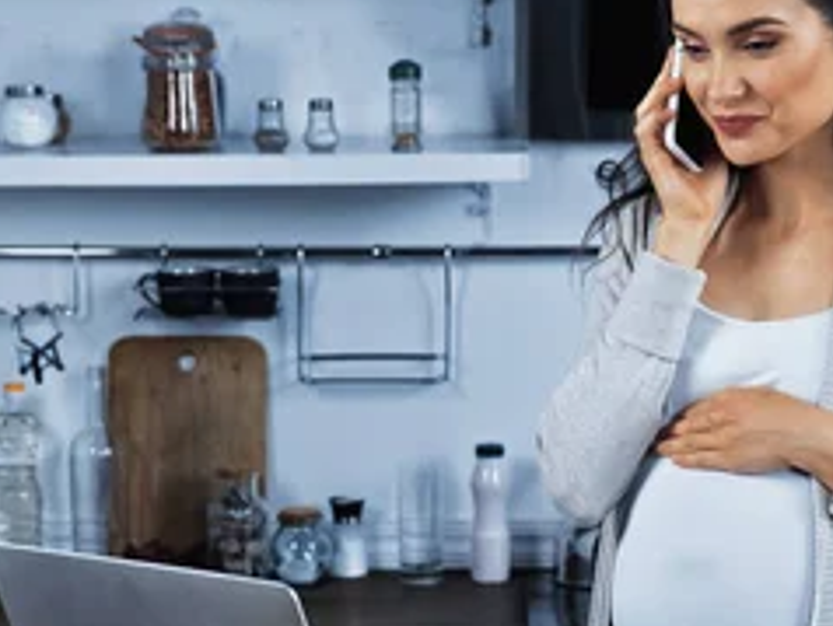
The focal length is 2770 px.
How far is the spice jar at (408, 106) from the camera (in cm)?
416.8
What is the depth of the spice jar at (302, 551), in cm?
417.2
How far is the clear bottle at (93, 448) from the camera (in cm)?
433.2
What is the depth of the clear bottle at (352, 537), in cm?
425.4
